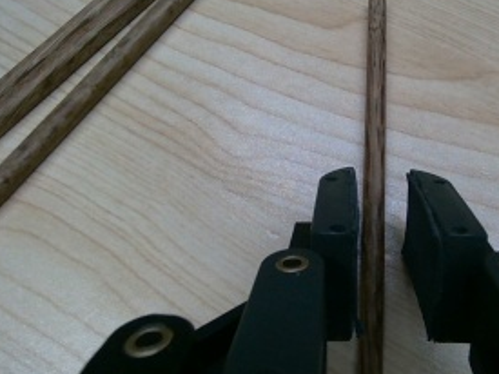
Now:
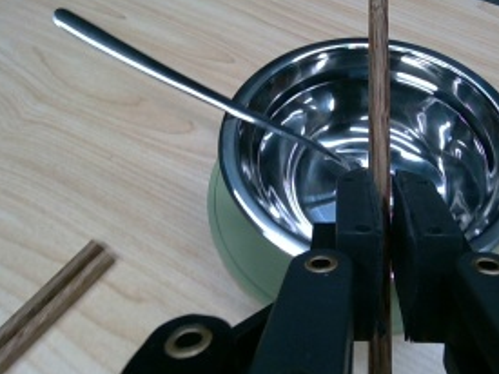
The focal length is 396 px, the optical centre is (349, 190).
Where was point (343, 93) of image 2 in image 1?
out of view
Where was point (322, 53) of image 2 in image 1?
out of view
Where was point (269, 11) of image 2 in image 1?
out of view
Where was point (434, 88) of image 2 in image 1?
out of view
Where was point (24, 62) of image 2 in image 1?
out of view
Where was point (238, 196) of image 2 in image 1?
out of view
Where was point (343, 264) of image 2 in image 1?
on the gripper
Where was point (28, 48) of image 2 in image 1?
out of view
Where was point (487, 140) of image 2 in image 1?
out of view
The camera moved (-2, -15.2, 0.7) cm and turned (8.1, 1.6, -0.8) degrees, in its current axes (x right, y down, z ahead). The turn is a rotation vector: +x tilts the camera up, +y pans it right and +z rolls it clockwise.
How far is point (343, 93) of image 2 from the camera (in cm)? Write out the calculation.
In image 1: out of view, so can't triangulate
Depth by eye ≈ 21.9 cm
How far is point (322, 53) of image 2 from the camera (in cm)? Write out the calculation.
In image 1: out of view, so can't triangulate
Depth by eye ≈ 20.8 cm
